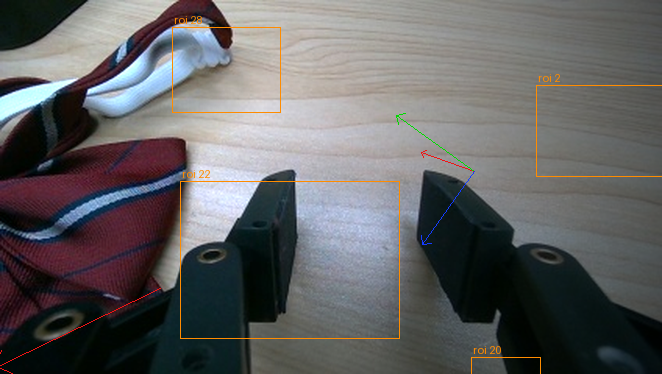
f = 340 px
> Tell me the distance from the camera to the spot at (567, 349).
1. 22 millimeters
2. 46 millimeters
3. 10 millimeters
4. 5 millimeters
2
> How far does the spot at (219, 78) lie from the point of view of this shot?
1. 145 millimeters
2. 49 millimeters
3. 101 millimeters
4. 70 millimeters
1
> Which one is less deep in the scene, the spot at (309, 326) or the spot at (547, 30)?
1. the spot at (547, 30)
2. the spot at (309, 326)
2
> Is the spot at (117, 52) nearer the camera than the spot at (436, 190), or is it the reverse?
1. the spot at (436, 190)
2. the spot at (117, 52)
1
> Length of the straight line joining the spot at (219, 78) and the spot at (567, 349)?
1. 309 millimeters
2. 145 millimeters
2
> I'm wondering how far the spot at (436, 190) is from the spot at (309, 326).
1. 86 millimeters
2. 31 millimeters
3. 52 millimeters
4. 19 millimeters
3
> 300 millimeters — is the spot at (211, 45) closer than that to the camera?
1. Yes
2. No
1
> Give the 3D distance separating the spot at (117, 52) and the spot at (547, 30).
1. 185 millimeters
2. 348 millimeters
1
